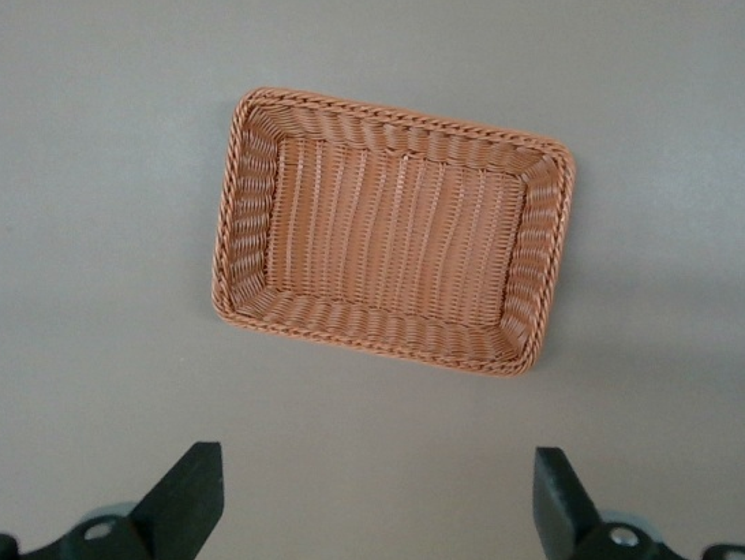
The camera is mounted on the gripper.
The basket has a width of 0.244 metres.
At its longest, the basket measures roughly 0.346 metres.
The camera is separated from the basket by 0.590 metres.
